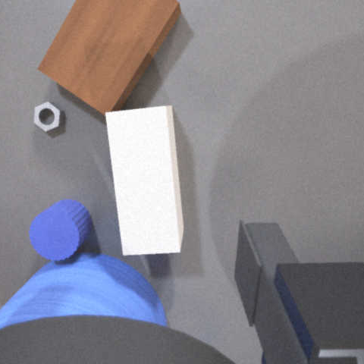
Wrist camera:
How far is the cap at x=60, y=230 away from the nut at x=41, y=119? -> ~5.7 cm
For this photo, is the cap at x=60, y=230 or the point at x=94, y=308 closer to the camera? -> the point at x=94, y=308
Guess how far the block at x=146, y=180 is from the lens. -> ~17.7 cm
